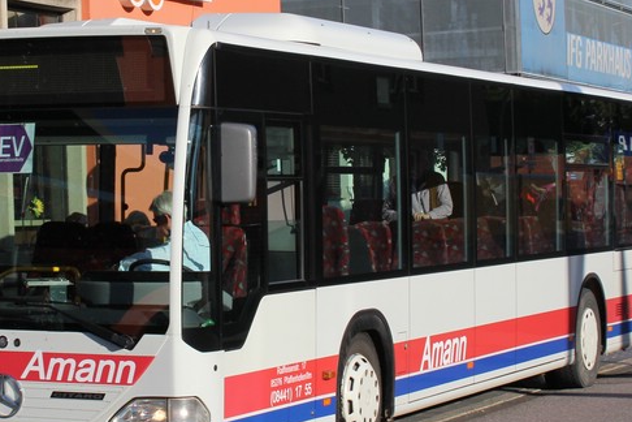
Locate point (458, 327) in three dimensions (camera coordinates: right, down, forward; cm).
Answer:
(114, 94, 1261)

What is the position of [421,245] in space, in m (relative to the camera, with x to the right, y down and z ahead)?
(0.82, 0.26, 12.03)

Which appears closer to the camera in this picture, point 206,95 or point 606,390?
point 206,95

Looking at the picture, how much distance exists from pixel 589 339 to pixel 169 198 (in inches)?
318

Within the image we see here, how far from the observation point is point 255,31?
1138 centimetres

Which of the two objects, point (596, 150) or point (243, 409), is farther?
point (596, 150)

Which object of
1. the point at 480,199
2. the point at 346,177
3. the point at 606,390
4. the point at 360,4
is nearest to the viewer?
the point at 346,177

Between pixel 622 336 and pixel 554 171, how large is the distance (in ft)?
9.18

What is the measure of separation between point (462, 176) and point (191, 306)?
438 cm

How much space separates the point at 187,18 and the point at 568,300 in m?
9.45

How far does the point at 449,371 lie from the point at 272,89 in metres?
3.54

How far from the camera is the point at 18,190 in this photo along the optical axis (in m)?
9.17

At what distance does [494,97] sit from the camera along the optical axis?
13.6 meters

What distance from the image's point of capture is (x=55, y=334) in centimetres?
899

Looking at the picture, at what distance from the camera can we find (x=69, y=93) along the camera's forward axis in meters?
9.15

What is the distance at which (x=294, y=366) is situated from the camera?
32.7 ft

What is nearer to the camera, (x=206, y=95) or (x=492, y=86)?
(x=206, y=95)

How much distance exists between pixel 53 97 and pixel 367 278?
2.97m

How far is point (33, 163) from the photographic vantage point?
922 centimetres

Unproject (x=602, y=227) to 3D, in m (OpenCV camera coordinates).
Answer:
(2.95, 0.16, 16.21)

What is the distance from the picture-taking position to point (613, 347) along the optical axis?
54.8ft

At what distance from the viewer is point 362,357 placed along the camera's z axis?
1103 centimetres

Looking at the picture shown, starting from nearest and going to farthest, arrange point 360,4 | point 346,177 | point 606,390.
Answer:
point 346,177, point 606,390, point 360,4
